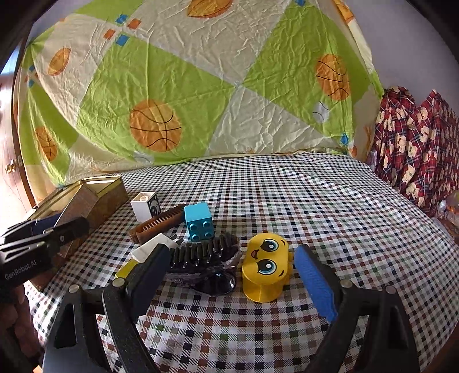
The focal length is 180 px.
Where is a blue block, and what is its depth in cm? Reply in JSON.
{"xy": [199, 221], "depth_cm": 20.3}
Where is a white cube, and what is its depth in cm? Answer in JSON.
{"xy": [145, 209], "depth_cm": 23.4}
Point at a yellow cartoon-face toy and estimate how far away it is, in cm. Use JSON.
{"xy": [267, 264], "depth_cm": 13.7}
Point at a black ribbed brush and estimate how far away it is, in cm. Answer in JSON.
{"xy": [204, 252], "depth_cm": 13.9}
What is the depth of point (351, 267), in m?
0.15
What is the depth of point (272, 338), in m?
0.10
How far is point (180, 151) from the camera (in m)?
0.47
